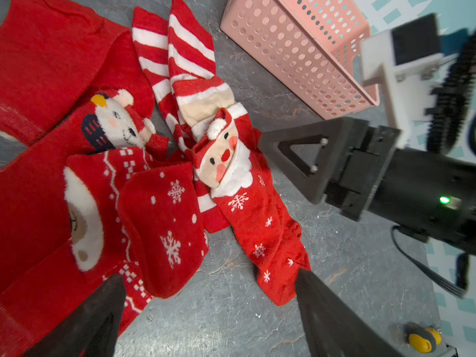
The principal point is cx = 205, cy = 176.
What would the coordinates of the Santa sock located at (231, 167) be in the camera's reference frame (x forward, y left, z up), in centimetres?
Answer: 21.0, -2.3, 0.5
